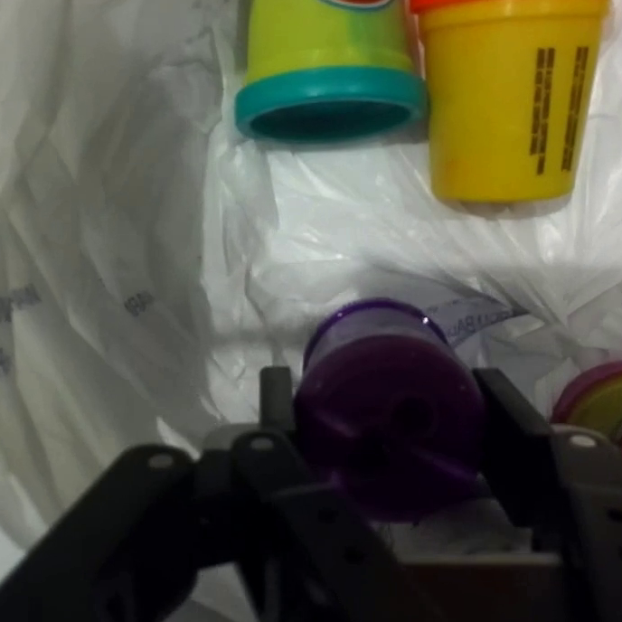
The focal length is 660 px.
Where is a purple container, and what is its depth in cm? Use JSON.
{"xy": [390, 401], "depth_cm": 14.6}
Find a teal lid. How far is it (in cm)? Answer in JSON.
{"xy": [306, 94], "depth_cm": 15.6}
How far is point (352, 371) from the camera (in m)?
0.145
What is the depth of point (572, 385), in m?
0.210
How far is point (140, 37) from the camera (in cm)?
18.2
